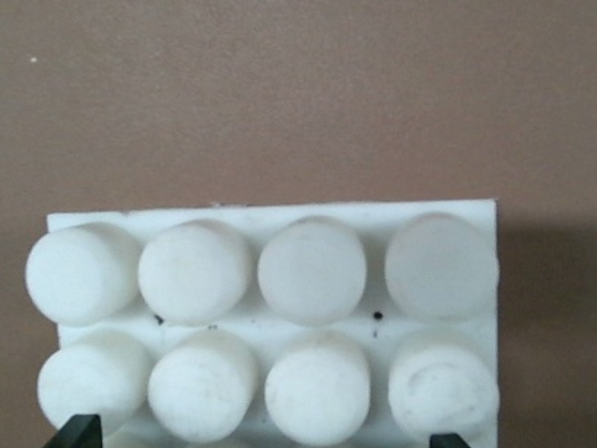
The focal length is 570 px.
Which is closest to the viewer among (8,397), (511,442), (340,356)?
(340,356)

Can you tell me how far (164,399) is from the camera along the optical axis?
0.143m

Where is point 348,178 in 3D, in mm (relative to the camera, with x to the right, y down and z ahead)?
(14, -13, 160)

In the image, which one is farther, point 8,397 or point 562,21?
point 8,397

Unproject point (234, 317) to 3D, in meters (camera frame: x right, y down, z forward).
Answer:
(-0.017, 0.025, 0.152)

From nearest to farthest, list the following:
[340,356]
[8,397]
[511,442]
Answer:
[340,356] < [511,442] < [8,397]

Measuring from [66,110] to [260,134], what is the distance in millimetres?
60

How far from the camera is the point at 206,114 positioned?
164 millimetres

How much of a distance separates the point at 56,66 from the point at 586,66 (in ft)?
0.493

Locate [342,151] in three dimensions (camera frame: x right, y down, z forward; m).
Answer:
(0.012, -0.021, 0.159)

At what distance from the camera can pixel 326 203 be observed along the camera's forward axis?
0.529 ft

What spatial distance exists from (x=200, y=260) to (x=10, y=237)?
7.4 cm

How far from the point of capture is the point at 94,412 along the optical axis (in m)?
0.147

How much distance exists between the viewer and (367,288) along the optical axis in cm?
14.7

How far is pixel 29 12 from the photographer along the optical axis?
0.553 ft

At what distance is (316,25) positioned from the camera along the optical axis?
0.157 m

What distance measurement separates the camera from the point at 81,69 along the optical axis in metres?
0.168

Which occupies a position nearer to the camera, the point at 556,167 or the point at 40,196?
the point at 556,167

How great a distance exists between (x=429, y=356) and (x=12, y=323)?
0.427 feet

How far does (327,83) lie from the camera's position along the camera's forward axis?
0.518ft

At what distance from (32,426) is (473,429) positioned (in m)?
0.137

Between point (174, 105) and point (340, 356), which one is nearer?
point (340, 356)
